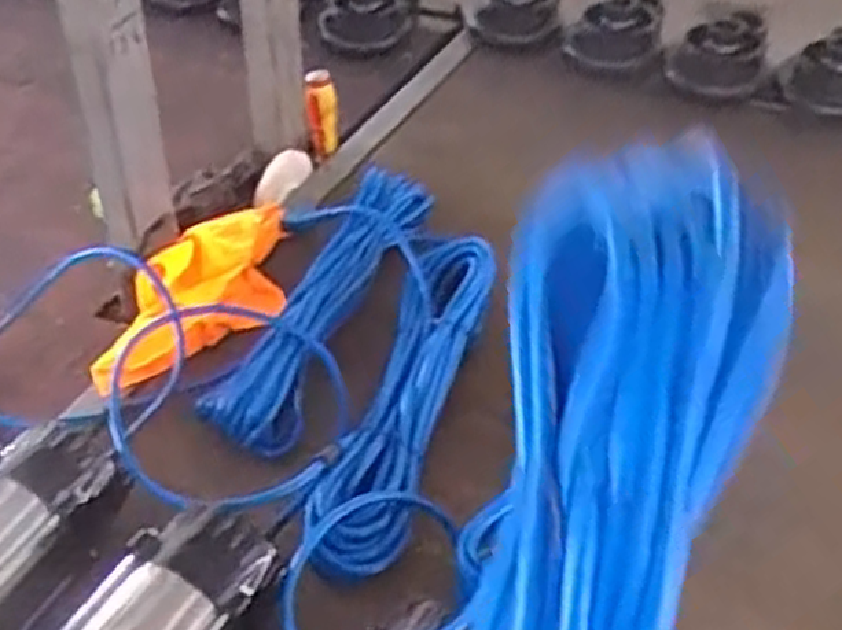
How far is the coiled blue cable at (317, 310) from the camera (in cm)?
89.1
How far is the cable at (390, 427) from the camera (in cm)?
81.1
